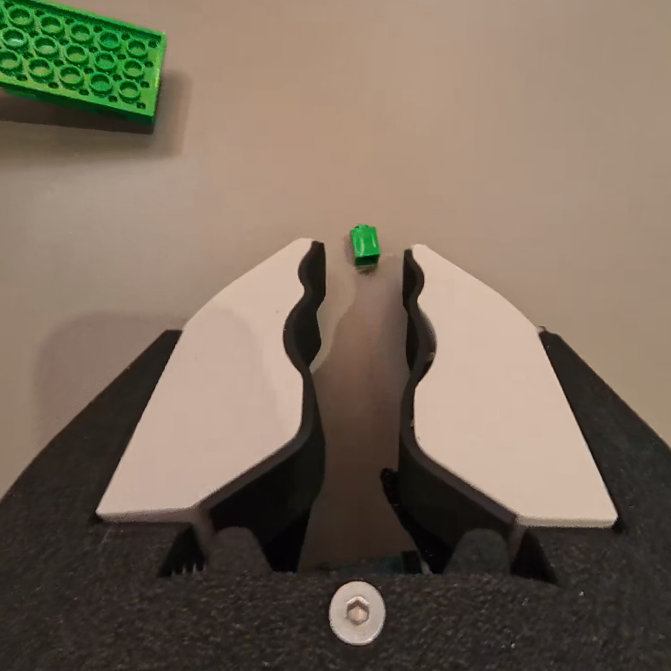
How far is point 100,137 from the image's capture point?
0.158 meters

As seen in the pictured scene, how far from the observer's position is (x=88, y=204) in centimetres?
15.4

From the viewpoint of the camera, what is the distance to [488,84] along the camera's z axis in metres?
0.166

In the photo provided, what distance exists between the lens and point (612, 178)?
0.161m

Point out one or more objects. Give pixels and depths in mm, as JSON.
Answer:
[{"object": "green plate", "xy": [4, 36], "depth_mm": 138}, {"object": "small green brick", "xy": [364, 242], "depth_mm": 146}]

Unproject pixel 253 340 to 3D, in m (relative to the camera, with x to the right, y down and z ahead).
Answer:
(-0.015, 0.000, 0.093)

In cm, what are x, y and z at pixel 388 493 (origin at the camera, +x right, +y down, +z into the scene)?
(1.6, 4.3, 14.0)

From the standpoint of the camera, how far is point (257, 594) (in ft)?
0.180

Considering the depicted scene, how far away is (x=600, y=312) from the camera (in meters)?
0.152

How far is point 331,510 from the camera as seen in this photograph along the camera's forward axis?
5.50 inches

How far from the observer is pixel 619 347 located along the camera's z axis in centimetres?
15.0

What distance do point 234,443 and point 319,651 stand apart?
0.031 m
